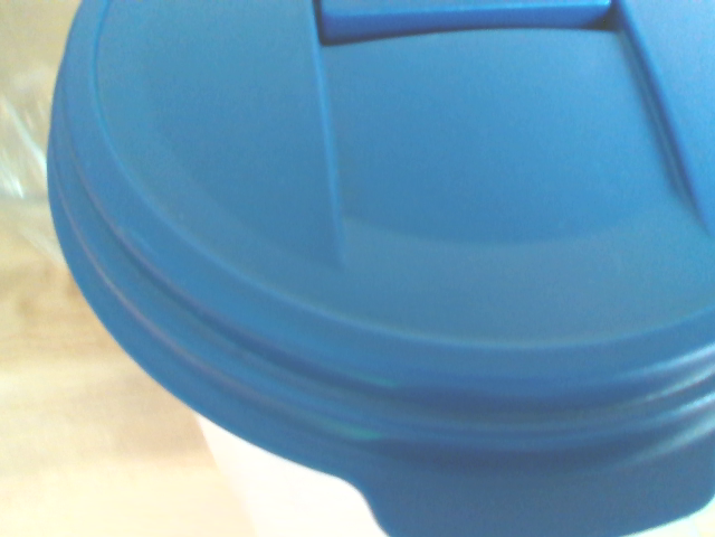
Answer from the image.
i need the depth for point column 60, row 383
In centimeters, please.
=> 35.2 centimeters
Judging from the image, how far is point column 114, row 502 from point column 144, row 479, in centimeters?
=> 1.7 centimeters
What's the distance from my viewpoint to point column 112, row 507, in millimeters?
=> 339 millimeters
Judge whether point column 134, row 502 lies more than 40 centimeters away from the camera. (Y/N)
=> N
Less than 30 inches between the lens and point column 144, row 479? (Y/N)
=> Y
